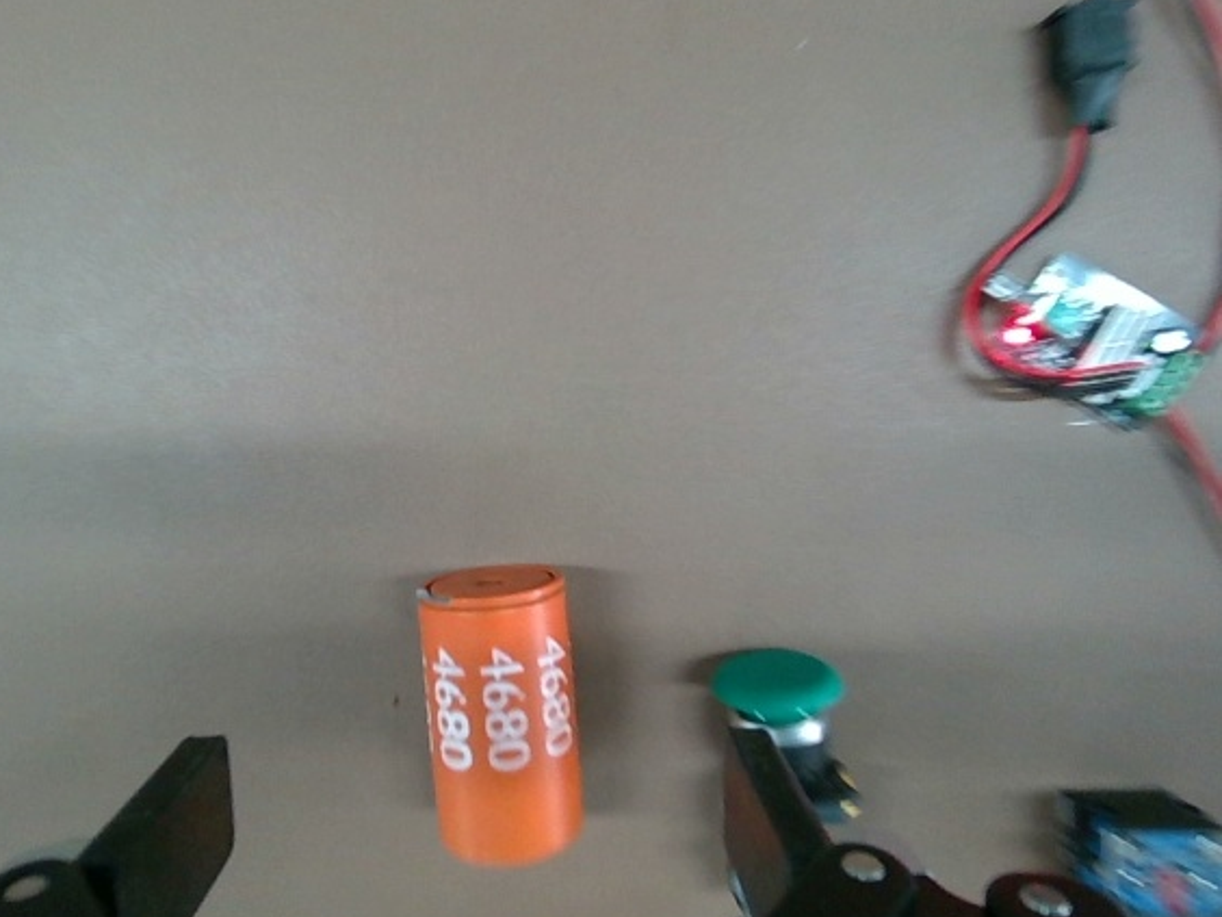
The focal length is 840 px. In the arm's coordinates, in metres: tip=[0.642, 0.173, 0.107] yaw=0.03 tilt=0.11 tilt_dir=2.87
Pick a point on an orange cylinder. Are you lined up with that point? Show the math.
Orange cylinder: at (492, 621)
Where the gripper would land: (528, 633)
Gap right in the image ≈ -0.010 m
Gap up in the image ≈ 0.004 m
Image right, in the arm's axes = (cos(yaw), sin(yaw)) = (cos(0.03), sin(0.03)) = (1.000, 0.030)
Image up, in the arm's axes = (-sin(yaw), cos(yaw)) = (-0.030, 1.000)
Move = gap right × image right + gap up × image up = -0.010 × (1.000, 0.030) + 0.004 × (-0.030, 1.000) = (-0.010, 0.004) m
Target = tip + move = (0.642, 0.173) + (-0.010, 0.004) = (0.632, 0.177) m
Distance to move = √((-0.010)² + 0.004²) = 0.011 m
Lined up (within 0.02 m)? 0.011 < 0.02, so yes
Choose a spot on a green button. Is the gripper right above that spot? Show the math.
Green button: at (772, 686)
Where the gripper would land: (528, 633)
Gap right in the image ≈ 0.072 m
Gap up in the image ≈ -0.020 m
Image right, in the arm's axes = (cos(yaw), sin(yaw)) = (cos(0.03), sin(0.03)) = (1.000, 0.030)
Image up, in the arm's axes = (-sin(yaw), cos(yaw)) = (-0.030, 1.000)
Move = gap right × image right + gap up × image up = 0.072 × (1.000, 0.030) + (-0.020) × (-0.030, 1.000) = (0.073, -0.018) m
Target = tip + move = (0.642, 0.173) + (0.073, -0.018) = (0.715, 0.155) m
Distance to move = √(0.073² + (-0.018)²) = 0.075 m
Lined up (within 0.02 m)? 0.075 ≥ 0.02, so no
